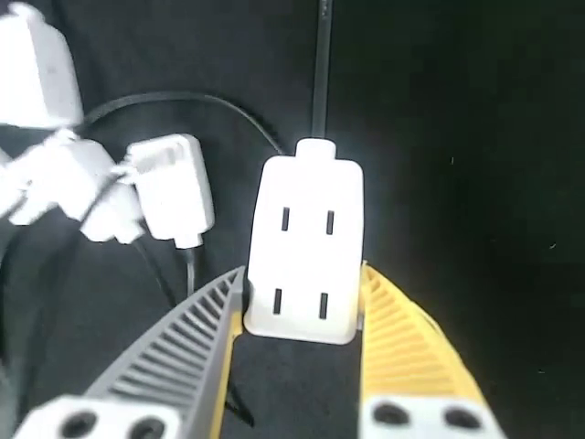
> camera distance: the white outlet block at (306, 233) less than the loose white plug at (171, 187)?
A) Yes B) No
A
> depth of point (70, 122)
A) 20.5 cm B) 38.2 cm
A
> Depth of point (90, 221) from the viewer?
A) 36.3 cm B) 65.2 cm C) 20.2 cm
C
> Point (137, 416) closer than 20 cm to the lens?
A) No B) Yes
B
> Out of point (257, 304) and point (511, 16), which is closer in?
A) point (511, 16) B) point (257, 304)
B
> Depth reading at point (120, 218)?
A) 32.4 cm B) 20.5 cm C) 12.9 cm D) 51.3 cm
B
